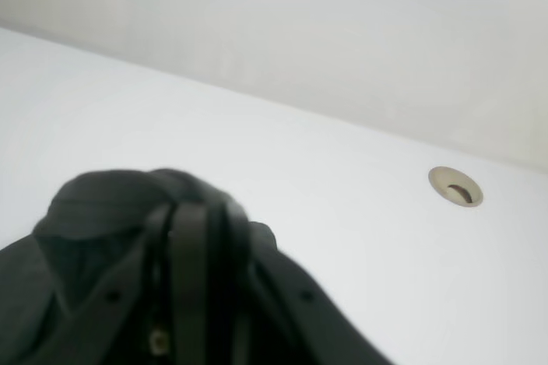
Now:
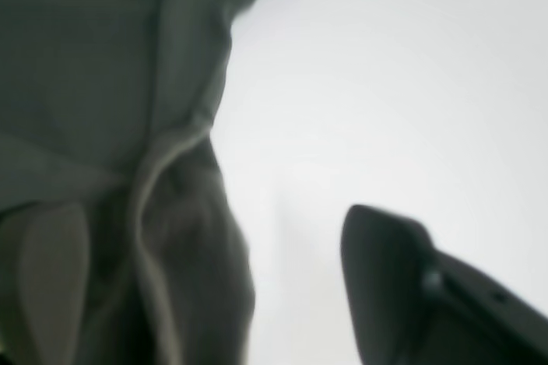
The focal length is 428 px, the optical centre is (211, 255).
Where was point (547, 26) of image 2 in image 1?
[311, 220]
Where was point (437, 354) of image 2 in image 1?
on the gripper
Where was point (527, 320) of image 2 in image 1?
on the gripper
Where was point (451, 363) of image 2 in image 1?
on the gripper
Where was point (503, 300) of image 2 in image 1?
on the gripper
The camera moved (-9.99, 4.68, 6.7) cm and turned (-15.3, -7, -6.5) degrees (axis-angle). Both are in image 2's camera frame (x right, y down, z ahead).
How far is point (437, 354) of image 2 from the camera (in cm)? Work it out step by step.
Match in image 1: it moves with the camera, so can't triangulate
Depth ≈ 7.4 cm
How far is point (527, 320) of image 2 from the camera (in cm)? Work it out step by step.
Match in image 1: it moves with the camera, so can't triangulate
Depth ≈ 6.2 cm
